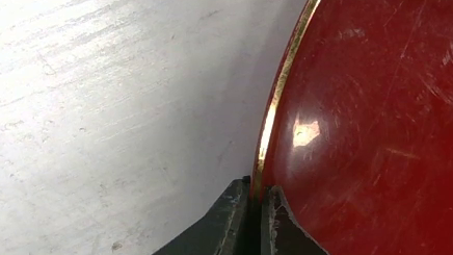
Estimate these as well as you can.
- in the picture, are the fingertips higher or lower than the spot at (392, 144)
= lower
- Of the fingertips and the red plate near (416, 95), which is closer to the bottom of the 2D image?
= the fingertips
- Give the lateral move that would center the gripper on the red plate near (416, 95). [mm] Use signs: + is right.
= 55
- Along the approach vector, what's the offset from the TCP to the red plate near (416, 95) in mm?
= 30
